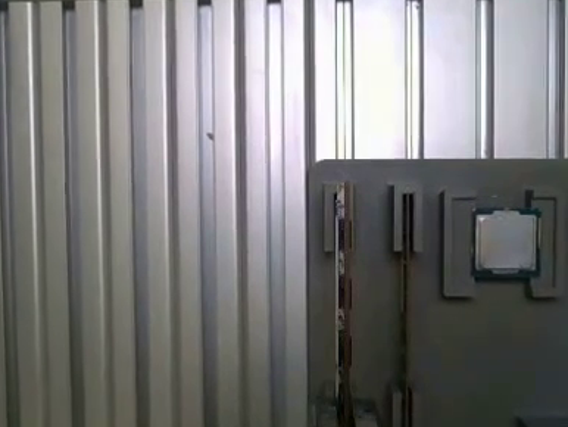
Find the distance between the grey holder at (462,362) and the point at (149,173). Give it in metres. 0.206 metres.
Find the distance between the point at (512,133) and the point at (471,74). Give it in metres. 0.040 metres.
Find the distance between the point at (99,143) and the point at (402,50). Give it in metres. 0.180 metres.
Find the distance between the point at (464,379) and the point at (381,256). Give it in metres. 0.082 metres.
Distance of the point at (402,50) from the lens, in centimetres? 32.6 centimetres.
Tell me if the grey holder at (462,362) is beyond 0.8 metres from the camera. No.
